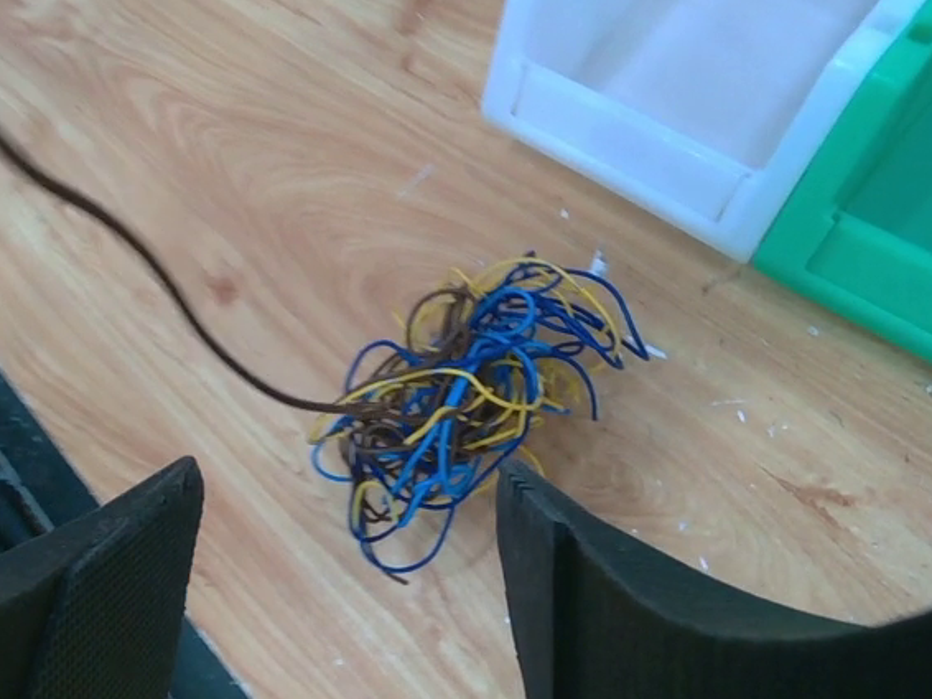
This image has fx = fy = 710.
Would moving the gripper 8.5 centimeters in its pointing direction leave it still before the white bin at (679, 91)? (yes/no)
Yes
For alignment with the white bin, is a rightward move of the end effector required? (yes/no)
Yes
